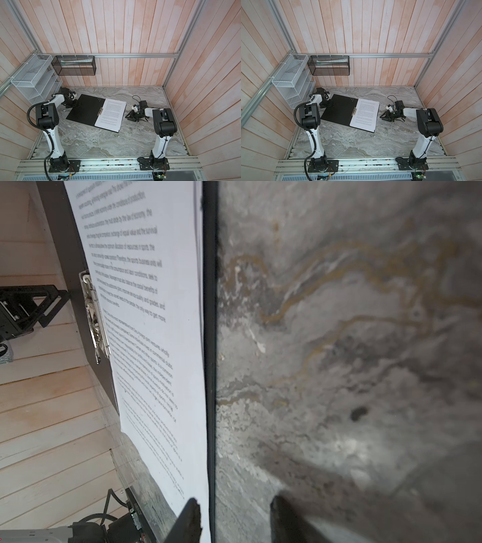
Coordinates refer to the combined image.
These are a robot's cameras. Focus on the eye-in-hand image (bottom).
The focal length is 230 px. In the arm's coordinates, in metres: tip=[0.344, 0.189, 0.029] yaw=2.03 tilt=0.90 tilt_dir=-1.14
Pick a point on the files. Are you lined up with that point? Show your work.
Files: at (153, 340)
Where the gripper would land if lowered vertically: (258, 489)
Gap right in the picture ≈ -0.094 m
Gap up in the picture ≈ 0.045 m
Picture right, in the arm's axes = (cos(yaw), sin(yaw)) = (cos(2.03), sin(2.03)) = (-0.443, 0.896)
Picture up, in the arm's axes = (-sin(yaw), cos(yaw)) = (-0.896, -0.443)
Move = gap right · picture right + gap up · picture up = -0.094 · (-0.443, 0.896) + 0.045 · (-0.896, -0.443) = (0.001, -0.104) m
Goal = tip + move = (0.344, 0.189) + (0.001, -0.104) = (0.345, 0.085) m
Length of the move = √(0.001² + (-0.104)²) = 0.104 m
Lined up (within 0.02 m)? 0.104 ≥ 0.02, so no
